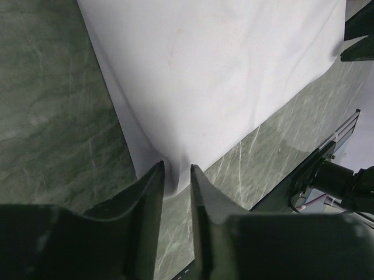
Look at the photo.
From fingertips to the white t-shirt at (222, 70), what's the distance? The white t-shirt at (222, 70) sits 7.2 cm from the gripper's fingertips.
